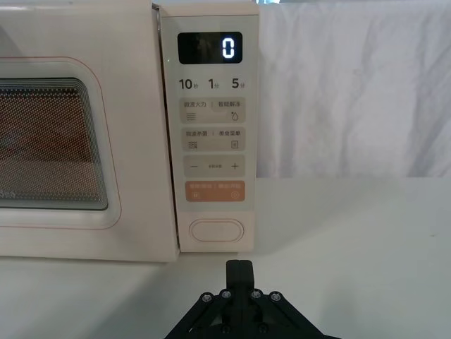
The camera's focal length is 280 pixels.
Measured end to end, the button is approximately 5.7 centimeters.
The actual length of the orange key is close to 5.8 centimeters.
